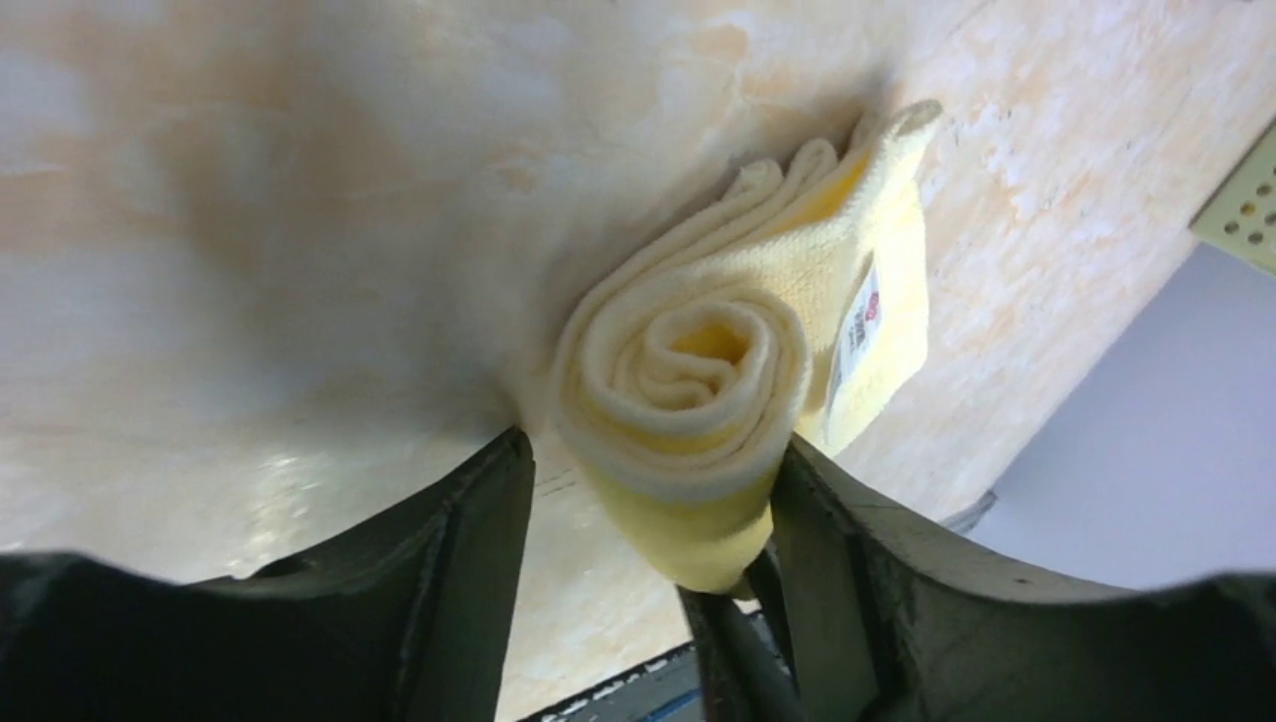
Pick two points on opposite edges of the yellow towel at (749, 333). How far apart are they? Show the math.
Actual size ≈ 12.3 cm
Edge pixels: (604, 506), (940, 108)
Apparent size = √((940 − 604)² + (506 − 108)²) = 521 px
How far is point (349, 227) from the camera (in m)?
0.096
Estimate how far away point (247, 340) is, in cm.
9.7
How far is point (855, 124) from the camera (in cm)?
15.8
